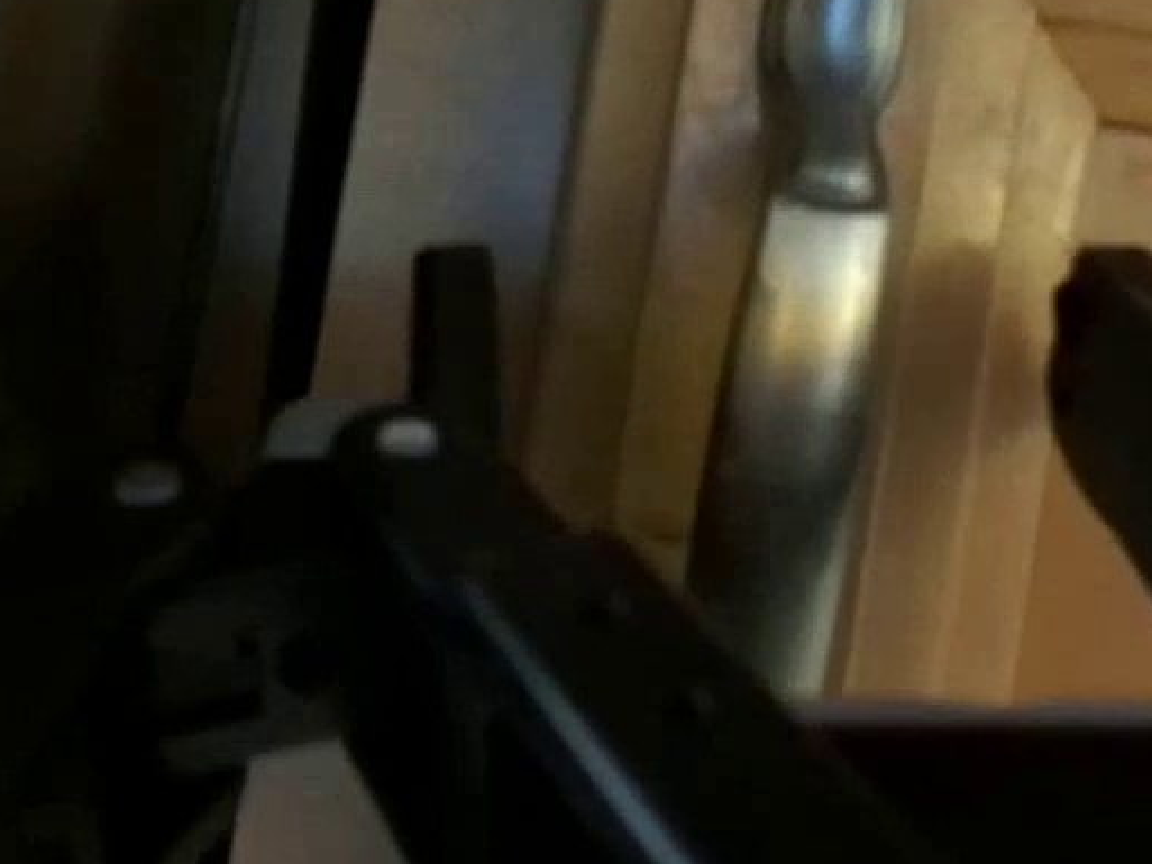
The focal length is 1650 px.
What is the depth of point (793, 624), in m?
0.15
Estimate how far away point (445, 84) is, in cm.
19.9
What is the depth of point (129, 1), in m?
0.12
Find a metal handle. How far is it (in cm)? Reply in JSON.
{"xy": [840, 34], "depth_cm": 16.9}
